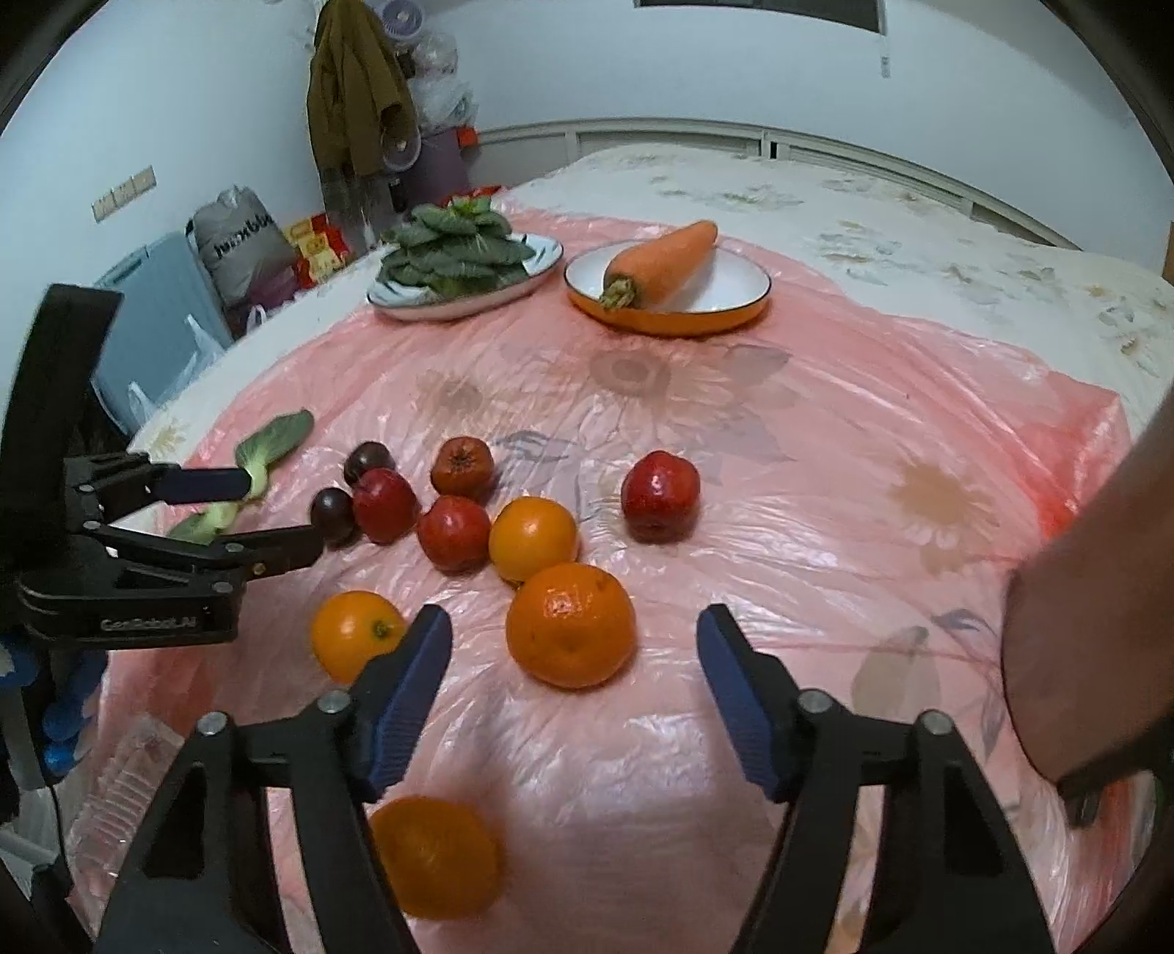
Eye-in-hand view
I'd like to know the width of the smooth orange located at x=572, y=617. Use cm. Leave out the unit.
4.4
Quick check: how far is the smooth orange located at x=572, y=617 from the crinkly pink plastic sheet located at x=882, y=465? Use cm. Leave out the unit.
18.2
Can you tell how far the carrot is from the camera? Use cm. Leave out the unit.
28.3
